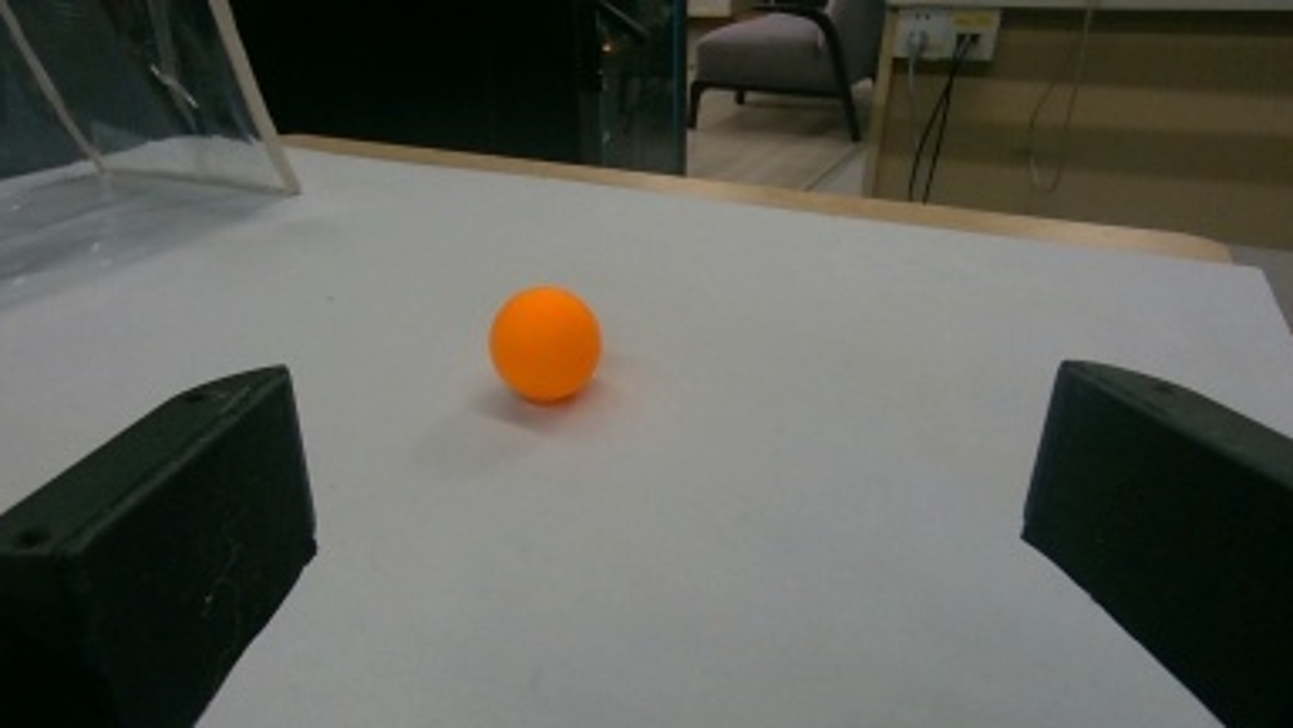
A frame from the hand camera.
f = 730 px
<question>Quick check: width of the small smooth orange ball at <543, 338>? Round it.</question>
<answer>4 cm</answer>
